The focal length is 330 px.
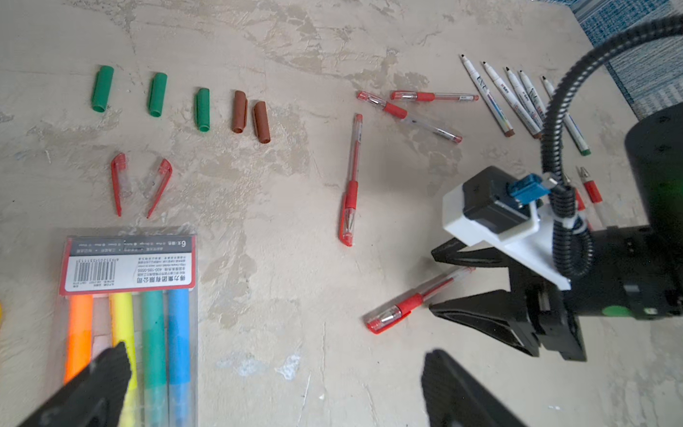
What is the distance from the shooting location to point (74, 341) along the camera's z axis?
0.195 metres

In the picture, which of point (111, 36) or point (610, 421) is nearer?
point (111, 36)

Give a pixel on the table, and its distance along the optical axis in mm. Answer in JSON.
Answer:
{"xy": [281, 27], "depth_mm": 380}

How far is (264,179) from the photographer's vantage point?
1.009 feet

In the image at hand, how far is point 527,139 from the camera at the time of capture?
522 millimetres

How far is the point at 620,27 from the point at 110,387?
0.959 metres

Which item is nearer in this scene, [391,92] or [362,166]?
[362,166]

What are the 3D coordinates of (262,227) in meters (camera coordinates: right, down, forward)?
(-0.074, 0.012, 0.293)

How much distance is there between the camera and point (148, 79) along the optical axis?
11.06 inches

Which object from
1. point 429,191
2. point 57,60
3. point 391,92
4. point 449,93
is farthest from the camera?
point 449,93

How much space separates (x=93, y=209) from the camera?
0.229m

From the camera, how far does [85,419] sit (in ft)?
0.227

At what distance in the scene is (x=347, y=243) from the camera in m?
0.324

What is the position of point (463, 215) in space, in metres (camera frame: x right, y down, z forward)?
(0.077, 0.000, 0.235)

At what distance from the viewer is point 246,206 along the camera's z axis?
0.291 metres

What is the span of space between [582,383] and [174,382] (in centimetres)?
41.4

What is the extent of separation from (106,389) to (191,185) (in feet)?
0.715

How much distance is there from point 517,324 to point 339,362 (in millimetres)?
139
